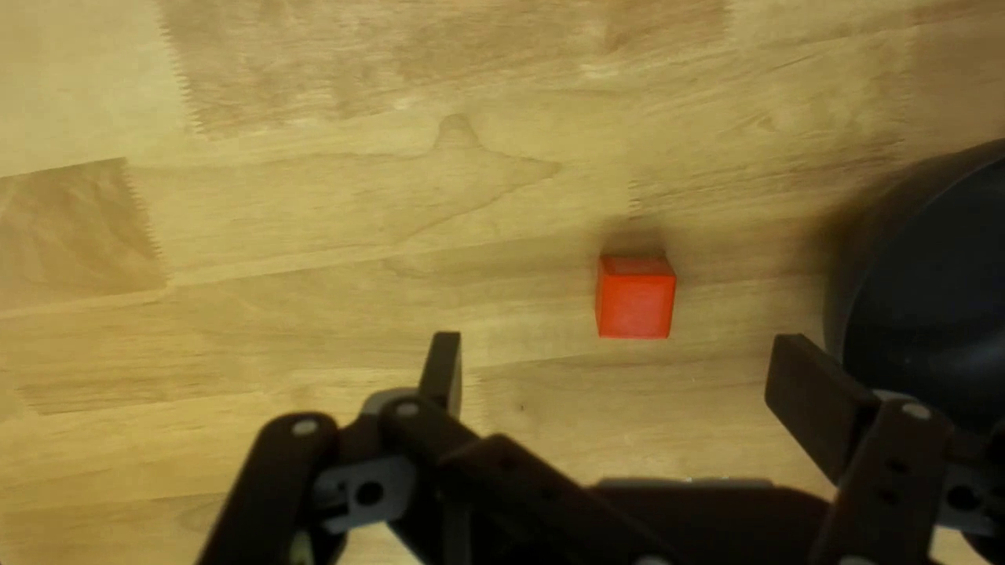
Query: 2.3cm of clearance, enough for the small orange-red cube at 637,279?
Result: No.
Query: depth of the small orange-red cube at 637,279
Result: Approximately 29.0cm.
